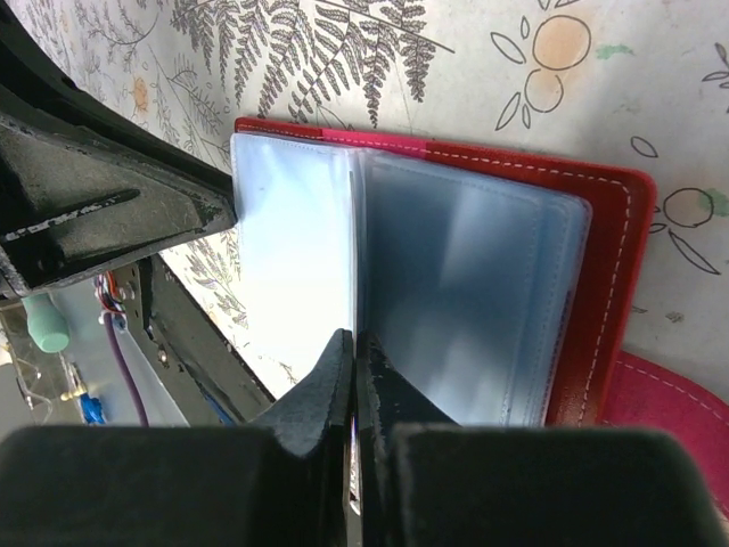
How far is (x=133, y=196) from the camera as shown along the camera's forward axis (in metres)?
0.18

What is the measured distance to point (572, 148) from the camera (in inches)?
4.32

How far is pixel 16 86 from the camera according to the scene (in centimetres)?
18.1

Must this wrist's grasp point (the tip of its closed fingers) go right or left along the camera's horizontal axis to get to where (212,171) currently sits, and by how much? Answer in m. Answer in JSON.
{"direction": "left", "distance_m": 0.059}

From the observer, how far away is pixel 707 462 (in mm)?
104

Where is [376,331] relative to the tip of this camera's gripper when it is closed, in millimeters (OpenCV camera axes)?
(6, -1, 13)

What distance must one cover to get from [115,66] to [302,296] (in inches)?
8.35

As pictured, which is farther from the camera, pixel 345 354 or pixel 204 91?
pixel 204 91

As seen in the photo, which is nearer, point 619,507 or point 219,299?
point 619,507

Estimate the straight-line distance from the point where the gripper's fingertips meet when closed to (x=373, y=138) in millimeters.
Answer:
61

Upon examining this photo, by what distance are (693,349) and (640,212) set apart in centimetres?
3.1

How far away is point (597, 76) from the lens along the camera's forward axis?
102 millimetres

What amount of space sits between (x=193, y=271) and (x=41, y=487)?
10.73 inches

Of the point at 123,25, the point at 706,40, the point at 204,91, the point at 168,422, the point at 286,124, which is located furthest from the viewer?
the point at 168,422

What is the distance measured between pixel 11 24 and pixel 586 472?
243 millimetres

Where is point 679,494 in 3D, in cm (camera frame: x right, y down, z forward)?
(2.0, 1.4, 3.1)

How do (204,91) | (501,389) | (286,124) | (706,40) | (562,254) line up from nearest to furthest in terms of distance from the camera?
(706,40), (562,254), (501,389), (286,124), (204,91)

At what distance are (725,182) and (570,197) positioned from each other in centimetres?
2.7

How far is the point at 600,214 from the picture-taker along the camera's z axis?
0.10 meters

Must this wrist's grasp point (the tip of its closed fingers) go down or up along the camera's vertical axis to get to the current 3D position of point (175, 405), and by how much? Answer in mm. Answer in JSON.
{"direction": "down", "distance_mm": 83}

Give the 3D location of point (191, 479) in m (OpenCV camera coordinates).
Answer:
(-0.011, 0.013, 0.031)

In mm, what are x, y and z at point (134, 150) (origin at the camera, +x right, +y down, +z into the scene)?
(-85, -45, 181)

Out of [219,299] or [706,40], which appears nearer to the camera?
[706,40]

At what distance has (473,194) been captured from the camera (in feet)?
0.41

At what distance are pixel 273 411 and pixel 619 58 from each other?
0.10 metres

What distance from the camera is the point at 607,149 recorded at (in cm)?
10.4

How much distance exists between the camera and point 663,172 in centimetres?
9.8
